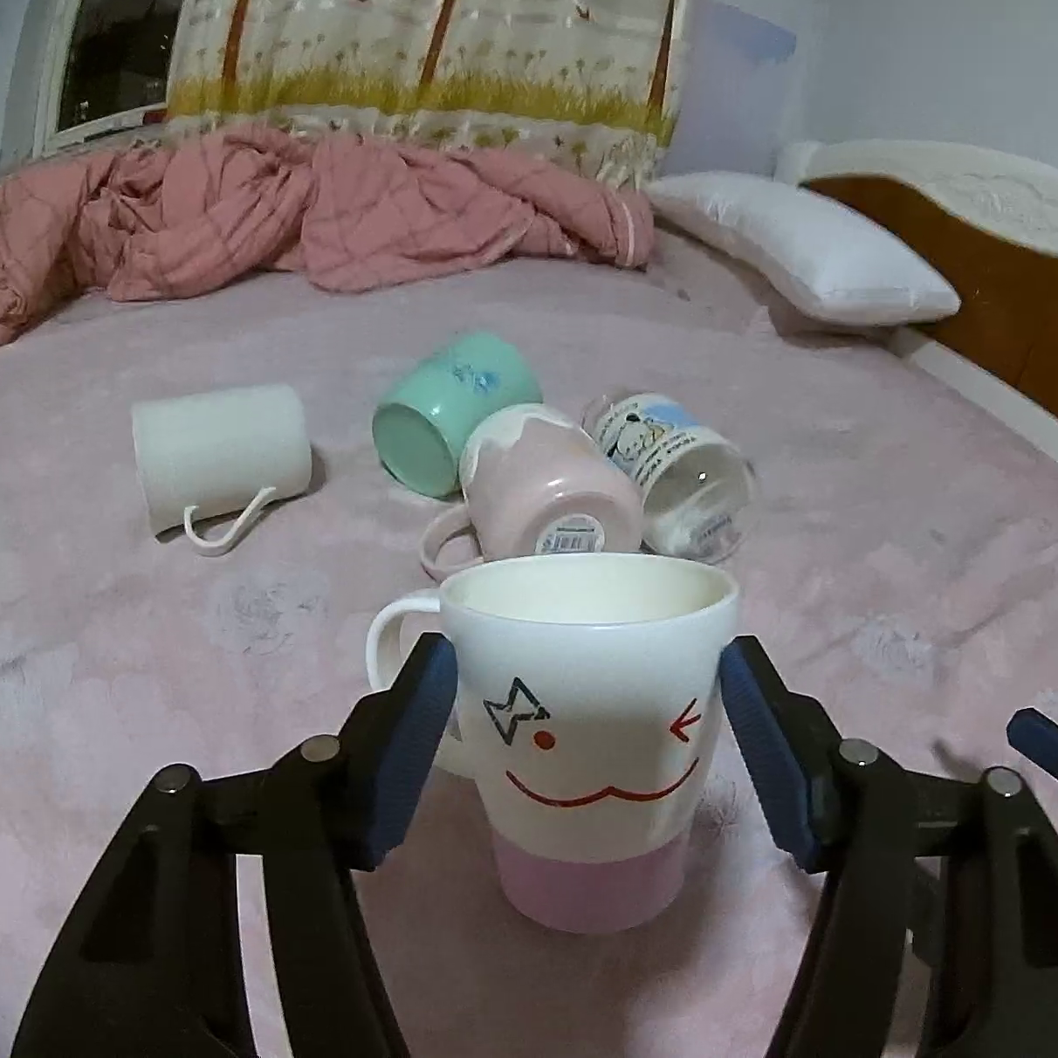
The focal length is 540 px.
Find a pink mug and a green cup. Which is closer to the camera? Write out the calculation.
Pink mug: pixel (553, 491), depth ~ 24.2 cm
Green cup: pixel (448, 422), depth ~ 30.5 cm
Comparison: 24.2 < 30.5
Closer to the camera: pink mug
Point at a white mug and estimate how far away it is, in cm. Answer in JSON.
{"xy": [221, 456], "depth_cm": 25.1}
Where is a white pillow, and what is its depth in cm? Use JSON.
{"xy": [806, 247], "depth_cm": 73.2}
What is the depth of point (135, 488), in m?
0.277
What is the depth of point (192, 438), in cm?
23.7
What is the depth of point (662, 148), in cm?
107.9
